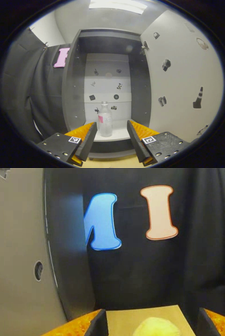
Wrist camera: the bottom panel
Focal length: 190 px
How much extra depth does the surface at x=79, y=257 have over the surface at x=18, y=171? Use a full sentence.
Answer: The distance from the camera to the surface at x=79, y=257 minus the distance to the surface at x=18, y=171 comes out to 364mm.
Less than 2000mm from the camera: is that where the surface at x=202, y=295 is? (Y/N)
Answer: Y
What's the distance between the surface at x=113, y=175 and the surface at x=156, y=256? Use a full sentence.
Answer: The direct distance between the surface at x=113, y=175 and the surface at x=156, y=256 works out to 511mm.
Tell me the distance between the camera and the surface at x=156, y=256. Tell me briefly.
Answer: The camera depth at the surface at x=156, y=256 is 891mm.
